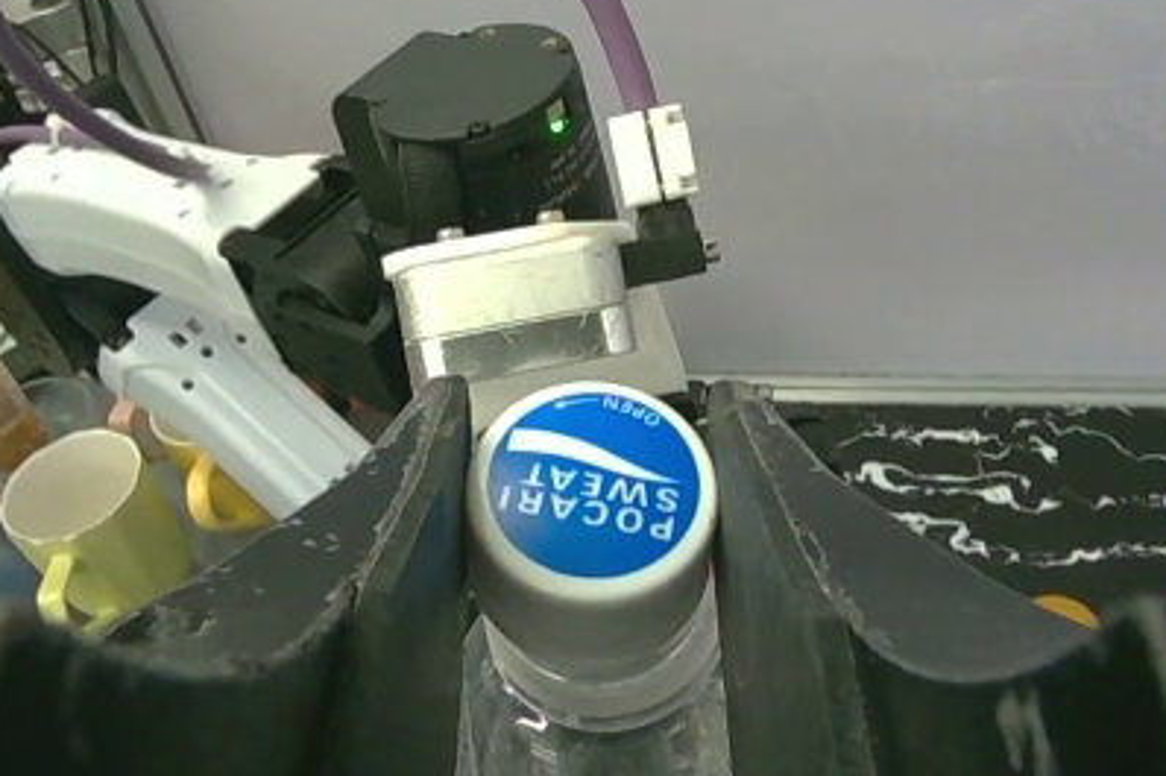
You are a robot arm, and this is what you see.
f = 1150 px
Operator: Of the cap at pixel (593, 478) or the pale mug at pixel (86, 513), which one would someone be wrong to call the one on the left in this photo?
(a) the pale mug
(b) the cap
Robot: b
Operator: From the camera's spot, on which side of the cap at pixel (593, 478) should I tell someone to look for the pale mug, left or right?
(a) left
(b) right
Robot: a
